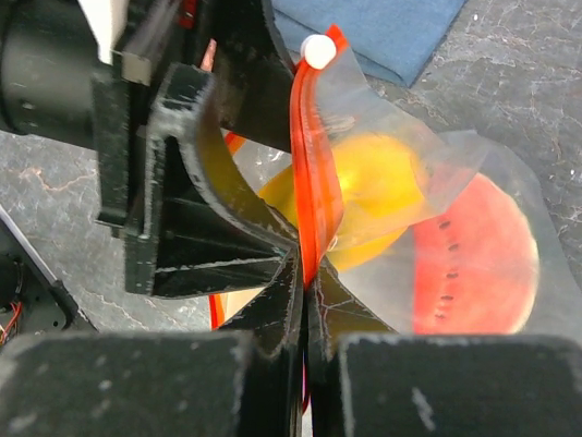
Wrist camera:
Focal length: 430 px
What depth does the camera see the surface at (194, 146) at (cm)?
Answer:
roughly 9.8 centimeters
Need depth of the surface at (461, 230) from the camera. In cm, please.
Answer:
roughly 34.5 centimeters
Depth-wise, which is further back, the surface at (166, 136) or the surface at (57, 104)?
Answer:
the surface at (57, 104)
